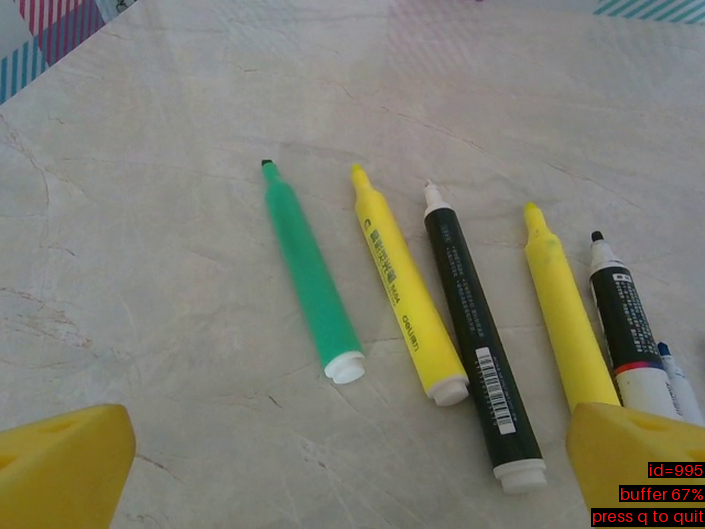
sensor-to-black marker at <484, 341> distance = 0.152 m
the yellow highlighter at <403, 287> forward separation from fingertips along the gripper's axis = 0.078 m
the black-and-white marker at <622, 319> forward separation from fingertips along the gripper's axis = 0.066 m
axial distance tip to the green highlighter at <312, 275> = 0.083 m
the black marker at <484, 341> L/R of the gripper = right
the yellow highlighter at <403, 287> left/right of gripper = right
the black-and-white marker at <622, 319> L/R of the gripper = right
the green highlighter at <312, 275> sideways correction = left 0.014 m
